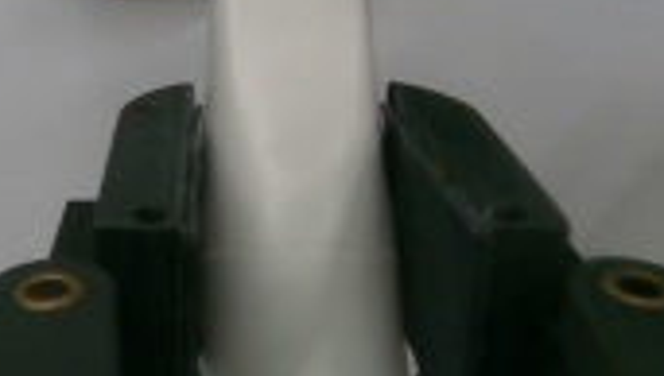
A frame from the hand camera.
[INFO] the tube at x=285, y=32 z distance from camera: 0.090 m
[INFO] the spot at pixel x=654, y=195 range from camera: 0.260 m
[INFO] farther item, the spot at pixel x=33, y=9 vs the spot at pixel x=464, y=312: The spot at pixel x=33, y=9
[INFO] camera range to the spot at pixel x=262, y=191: 0.084 m
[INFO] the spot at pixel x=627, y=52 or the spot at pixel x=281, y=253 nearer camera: The spot at pixel x=281, y=253
